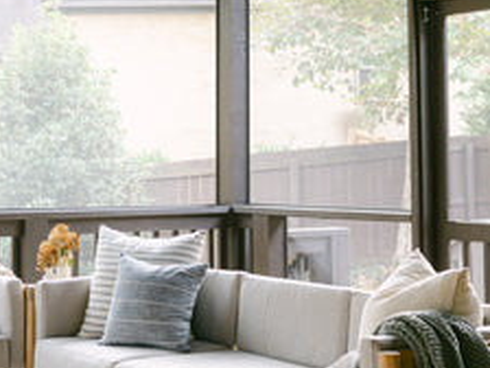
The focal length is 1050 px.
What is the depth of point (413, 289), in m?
3.127
